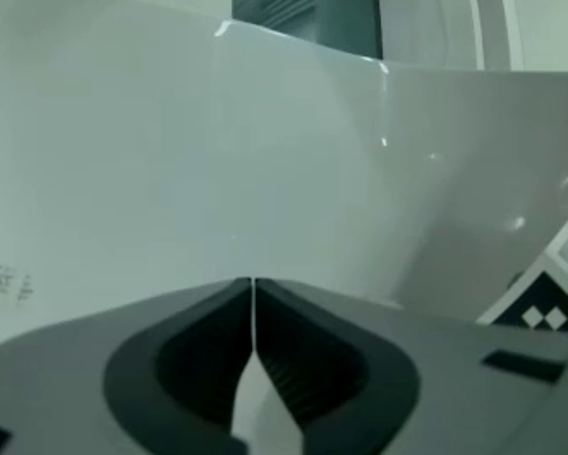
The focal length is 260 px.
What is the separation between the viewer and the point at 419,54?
0.70 metres

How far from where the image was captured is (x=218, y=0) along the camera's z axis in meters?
0.18

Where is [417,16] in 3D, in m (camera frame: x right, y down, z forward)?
(0.487, -0.677, 0.646)

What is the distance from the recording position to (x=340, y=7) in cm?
70.4

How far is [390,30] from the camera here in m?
0.73

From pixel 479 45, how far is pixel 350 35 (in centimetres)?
44.2

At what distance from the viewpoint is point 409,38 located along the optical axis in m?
0.70

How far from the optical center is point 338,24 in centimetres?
72.5

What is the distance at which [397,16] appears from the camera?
0.69 metres

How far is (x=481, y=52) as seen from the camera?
0.58 metres

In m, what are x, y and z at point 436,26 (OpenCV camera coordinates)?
(0.529, -0.613, 0.624)

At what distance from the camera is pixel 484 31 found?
55.2cm

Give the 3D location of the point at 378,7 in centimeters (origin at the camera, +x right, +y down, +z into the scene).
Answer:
(38.4, -78.5, 71.9)
